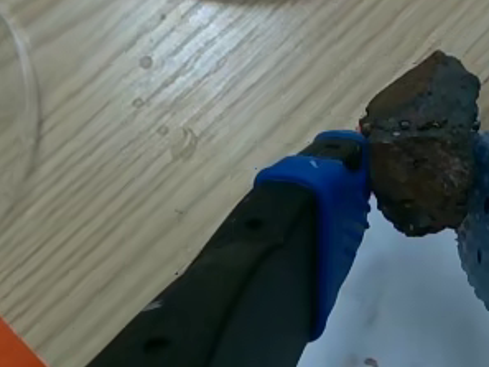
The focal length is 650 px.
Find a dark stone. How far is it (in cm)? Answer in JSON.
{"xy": [422, 122], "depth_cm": 11.4}
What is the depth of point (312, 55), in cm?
17.4
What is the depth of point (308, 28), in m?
0.17
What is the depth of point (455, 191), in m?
0.12
